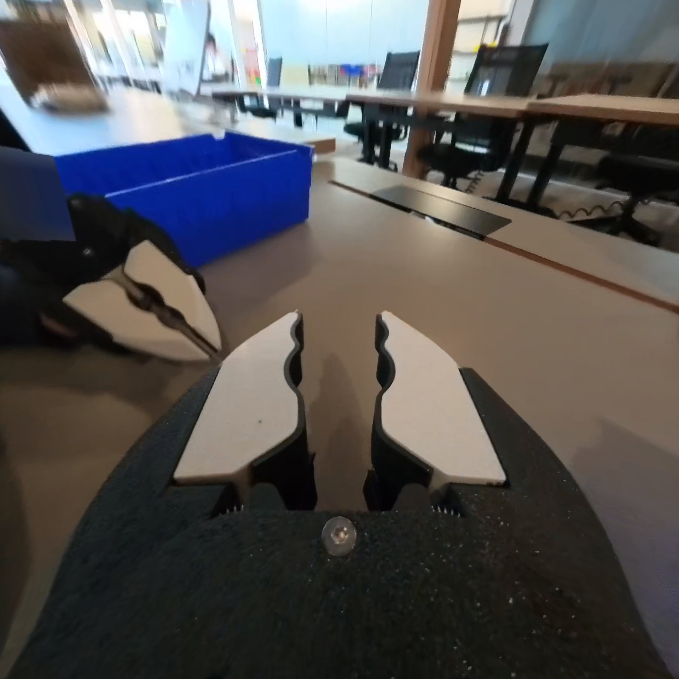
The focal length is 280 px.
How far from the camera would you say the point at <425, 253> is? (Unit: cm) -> 40.1 cm.
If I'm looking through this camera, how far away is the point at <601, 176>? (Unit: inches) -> 66.9 in.
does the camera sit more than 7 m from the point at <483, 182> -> Nope.
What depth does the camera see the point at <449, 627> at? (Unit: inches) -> 1.5 in.
